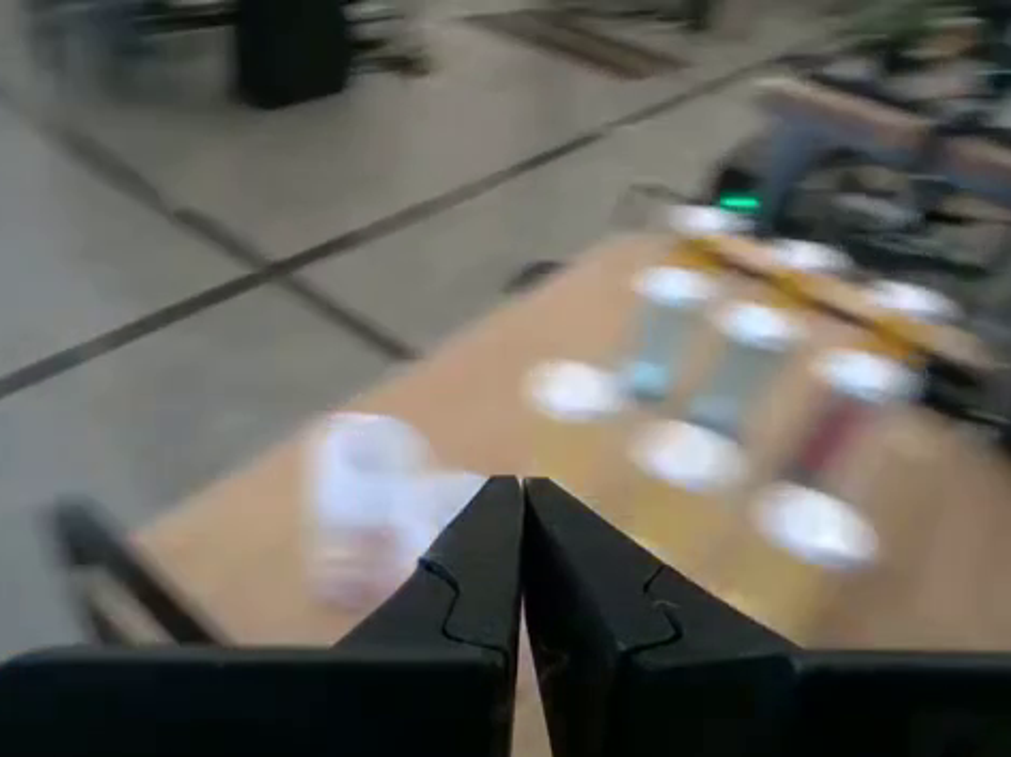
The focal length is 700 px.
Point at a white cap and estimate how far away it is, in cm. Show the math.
Pixel: (813, 524)
Opposite edges: (802, 560), (833, 499)
Size in the image = sqrt((833 - 802)^2 + (560 - 499)^2) = 68 px
Real size: about 2.1 cm
Distance = focal length * real size / size in the image = 700 * 2.1 / 68 = 21.6 cm
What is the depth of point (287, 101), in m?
3.140
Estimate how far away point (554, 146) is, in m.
3.248
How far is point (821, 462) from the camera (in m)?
0.312
